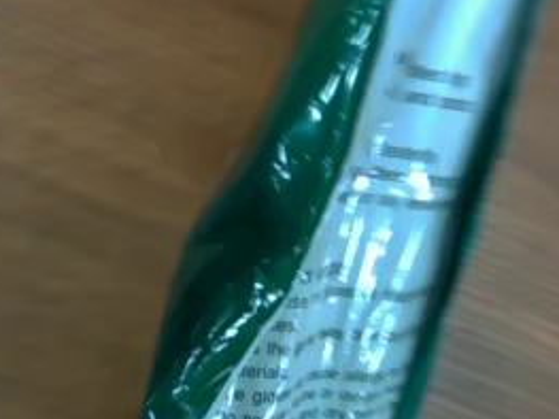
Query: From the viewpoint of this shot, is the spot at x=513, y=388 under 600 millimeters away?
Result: yes
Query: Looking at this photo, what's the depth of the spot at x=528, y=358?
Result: 238 millimeters
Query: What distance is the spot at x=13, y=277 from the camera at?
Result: 163 millimeters
